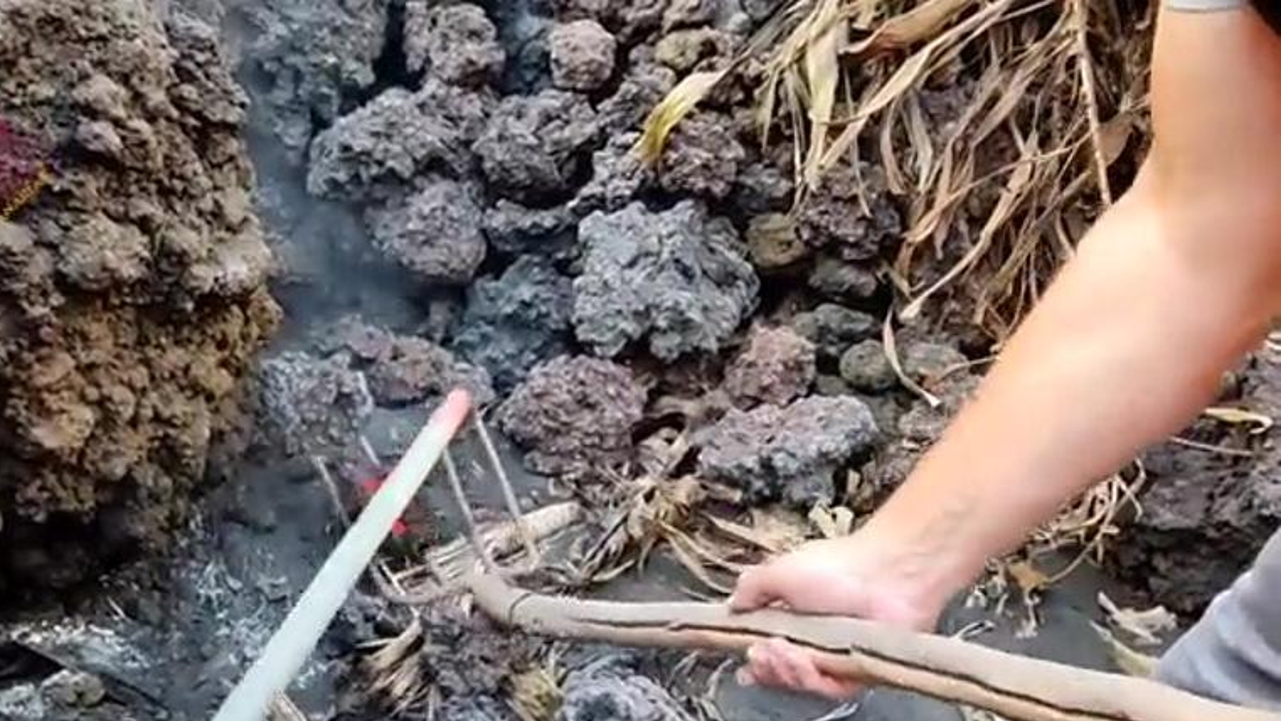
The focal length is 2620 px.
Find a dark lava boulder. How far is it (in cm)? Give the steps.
Position in the image: (660, 280)
Opposite edges: (576, 283), (756, 278)
Size in the image = √((756 - 576)² + (283 - 278)²) = 180 px
Physical size ≈ 15.9 cm
Depth = focal length × physical size / size in the image = 2620 × 15.9 / 180 = 231.4 cm
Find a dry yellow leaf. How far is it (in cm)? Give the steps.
Position in the image: (674, 113)
Opposite edges: (638, 155), (716, 69)
Size in the image = √((716 - 638)² + (155 - 69)²) = 116 px
Physical size ≈ 10.3 cm
Depth = focal length × physical size / size in the image = 2620 × 10.3 / 116 = 232.6 cm
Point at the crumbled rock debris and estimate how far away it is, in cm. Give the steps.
Position in the image: (788, 448)
Opposite edges: (701, 465), (876, 430)
Size in the image = √((876 - 701)² + (465 - 430)²) = 178 px
Physical size ≈ 15.0 cm
Depth = focal length × physical size / size in the image = 2620 × 15.0 / 178 = 220.8 cm
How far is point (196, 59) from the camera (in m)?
2.012
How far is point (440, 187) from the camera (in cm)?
236.2
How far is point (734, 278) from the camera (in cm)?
234.5
